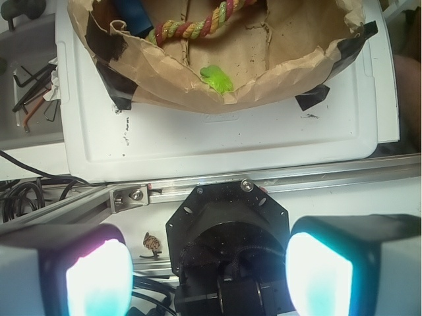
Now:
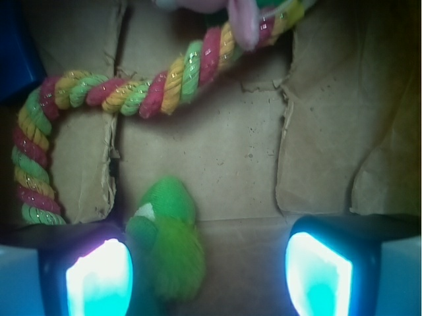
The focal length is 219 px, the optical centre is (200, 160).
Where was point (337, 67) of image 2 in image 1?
[293, 13]
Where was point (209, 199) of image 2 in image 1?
[233, 83]
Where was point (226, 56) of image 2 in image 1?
[236, 5]
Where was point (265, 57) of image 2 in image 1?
[256, 12]
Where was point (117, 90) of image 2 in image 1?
[190, 25]
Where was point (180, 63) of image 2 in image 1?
[218, 9]
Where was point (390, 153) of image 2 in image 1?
[321, 44]
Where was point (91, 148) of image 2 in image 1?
[175, 57]
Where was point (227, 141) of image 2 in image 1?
[240, 54]
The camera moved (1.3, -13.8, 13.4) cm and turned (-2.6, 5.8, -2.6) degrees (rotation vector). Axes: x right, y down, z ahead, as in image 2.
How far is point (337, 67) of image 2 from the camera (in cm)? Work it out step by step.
In image 1: (293, 13)
Lens distortion: too large to triangulate
Depth by eye ~ 13.5 cm
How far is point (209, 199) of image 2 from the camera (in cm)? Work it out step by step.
In image 1: (233, 83)
Lens distortion: small
Corrected for the turn = (233, 83) rotated by (2.6, -5.8, 2.6) degrees = (215, 74)
Shift in y = 74 - 199 = -125 px
Pixels from centre = 74 - 160 = -86 px
Depth = (focal length * move down - pixels from centre * move ahead) / shift = (219 * (-13.8) - (-86) * 13.4) / (-125) = (-3022.2 - (-1152.4)) / (-125) = -1869.8 / (-125) = 15.0 cm
